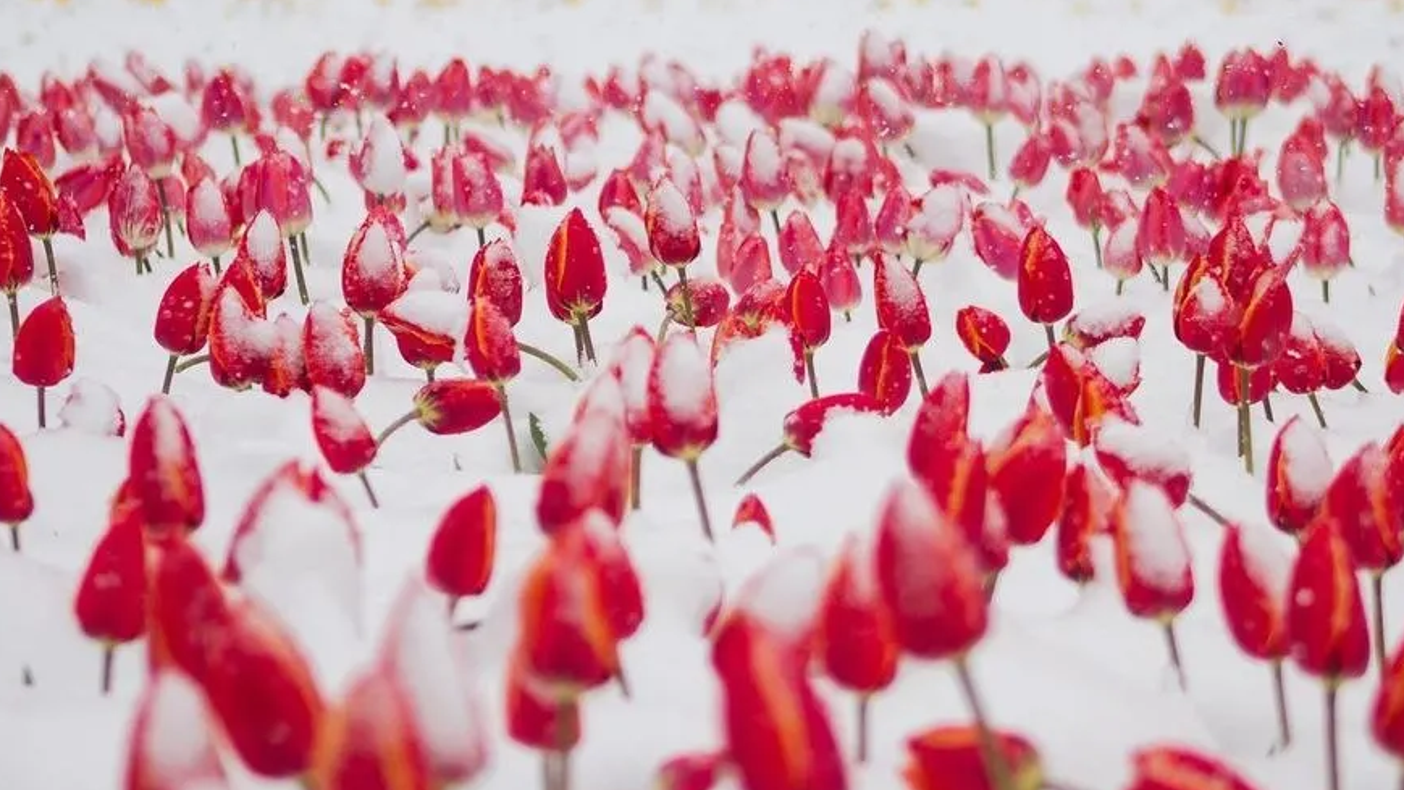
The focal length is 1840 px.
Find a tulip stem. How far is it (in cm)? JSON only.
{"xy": [994, 763], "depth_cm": 67.7}
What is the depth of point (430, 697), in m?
0.593
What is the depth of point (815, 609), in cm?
72.3
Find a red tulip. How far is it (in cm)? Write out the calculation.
Location: (113, 588)
Opposite edges: (102, 690), (125, 514)
Span in the image = sqrt((125 - 102)^2 + (690 - 514)^2) = 177 px
True span ≈ 7.8 cm
Distance from the camera = focal length * true span / span in the image = 1840 * 7.8 / 177 = 81.1 cm
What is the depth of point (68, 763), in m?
0.796
